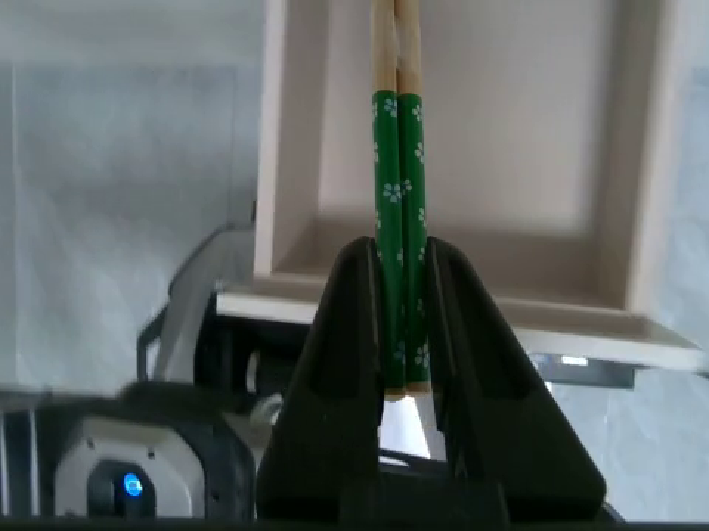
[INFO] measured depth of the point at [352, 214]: 584 mm
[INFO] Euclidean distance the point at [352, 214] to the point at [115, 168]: 701 mm
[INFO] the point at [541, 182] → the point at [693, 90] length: 454 mm
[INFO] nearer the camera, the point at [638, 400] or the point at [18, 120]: the point at [638, 400]
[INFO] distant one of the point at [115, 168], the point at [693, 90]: the point at [115, 168]
